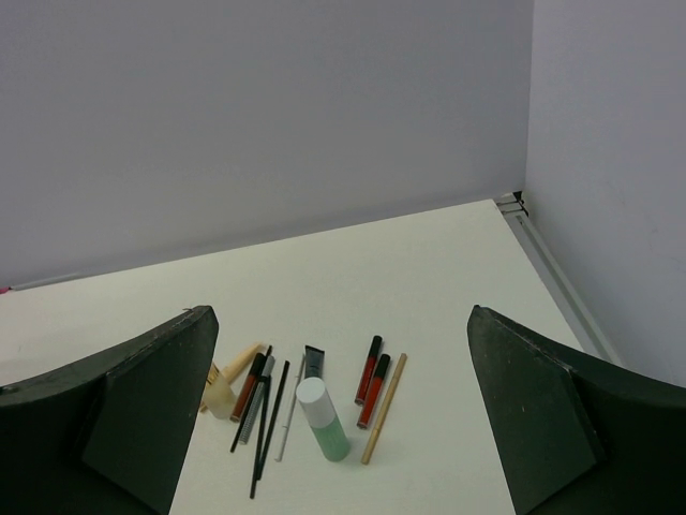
Question: Range to the spot at pixel (502,344)?
Answer: That's 116 millimeters.

Question: Would you say the spot at pixel (402,329) is behind the spot at pixel (217,128), depth-wise, from the camera's view?
Answer: No

Question: Find the distance between the spot at pixel (70,81) and the camera.
Answer: Estimated at 678 millimeters.

Question: Estimate the distance that separates the spot at pixel (53,295) and the spot at pixel (402,329).
Answer: They're about 742 millimeters apart.

Question: I want to know how far the spot at pixel (666,352) is from the camera.
Answer: That's 452 millimeters.

